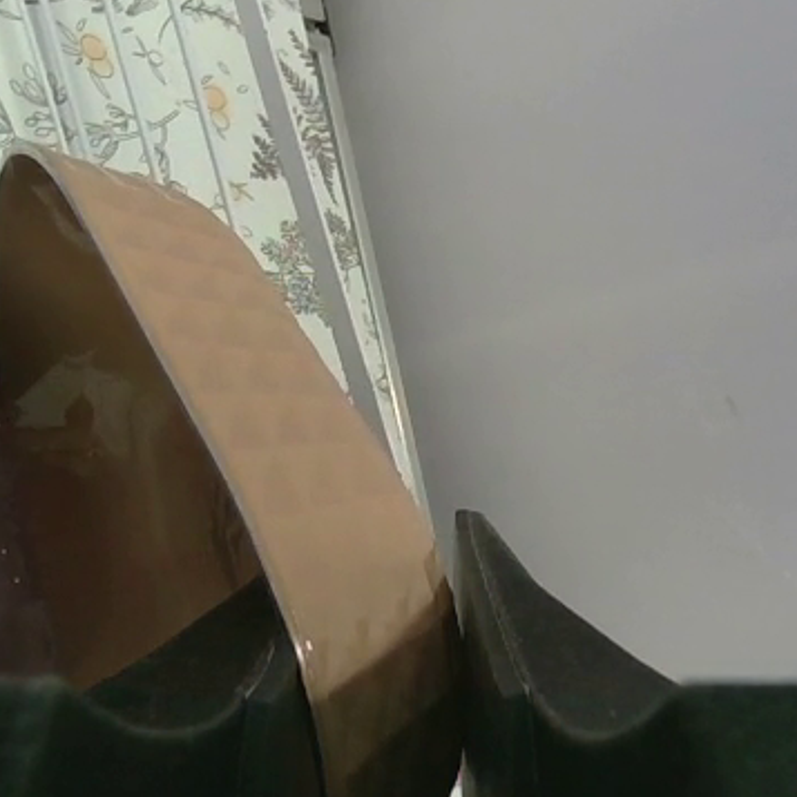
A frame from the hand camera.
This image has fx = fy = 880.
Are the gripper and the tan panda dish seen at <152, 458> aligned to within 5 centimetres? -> nope
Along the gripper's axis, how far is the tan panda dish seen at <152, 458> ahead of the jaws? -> 40 millimetres
